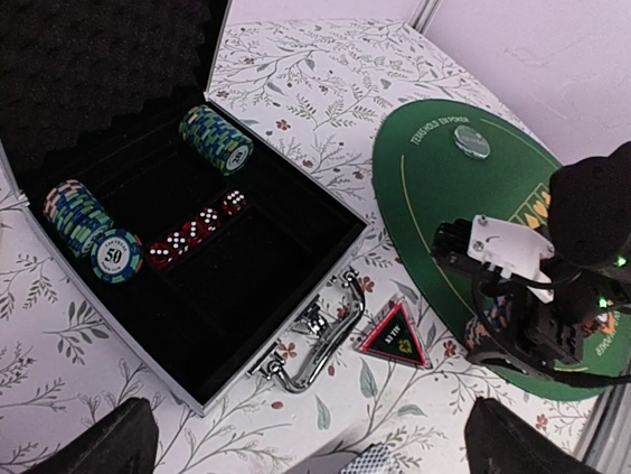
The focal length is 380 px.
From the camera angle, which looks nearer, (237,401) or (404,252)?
(237,401)

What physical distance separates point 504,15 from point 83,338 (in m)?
0.853

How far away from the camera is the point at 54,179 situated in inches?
9.39

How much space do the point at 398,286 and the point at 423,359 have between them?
7.0 cm

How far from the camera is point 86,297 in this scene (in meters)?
0.222

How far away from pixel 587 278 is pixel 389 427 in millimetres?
179

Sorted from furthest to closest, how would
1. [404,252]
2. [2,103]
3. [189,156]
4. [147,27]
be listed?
[404,252]
[189,156]
[147,27]
[2,103]

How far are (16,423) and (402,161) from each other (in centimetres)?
44.7

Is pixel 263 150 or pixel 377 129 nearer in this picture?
pixel 263 150

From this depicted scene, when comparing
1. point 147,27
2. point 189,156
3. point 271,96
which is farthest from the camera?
point 271,96

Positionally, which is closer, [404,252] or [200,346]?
[200,346]

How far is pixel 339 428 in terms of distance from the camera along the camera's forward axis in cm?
25.0

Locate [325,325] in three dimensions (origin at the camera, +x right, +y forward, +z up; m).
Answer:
(0.007, 0.290, -0.068)

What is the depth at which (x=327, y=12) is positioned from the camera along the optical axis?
0.606 metres

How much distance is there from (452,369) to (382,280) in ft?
0.333

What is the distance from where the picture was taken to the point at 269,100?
0.426 metres

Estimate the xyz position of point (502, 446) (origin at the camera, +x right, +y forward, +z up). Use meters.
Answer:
(0.044, 0.073, -0.049)

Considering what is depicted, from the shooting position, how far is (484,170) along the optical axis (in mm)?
486

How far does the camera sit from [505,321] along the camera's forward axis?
27.7cm

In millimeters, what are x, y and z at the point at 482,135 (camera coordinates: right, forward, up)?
(261, 543, 158)

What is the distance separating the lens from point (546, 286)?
0.232m

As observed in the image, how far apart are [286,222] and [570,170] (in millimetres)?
221

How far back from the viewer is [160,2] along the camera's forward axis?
0.726 feet
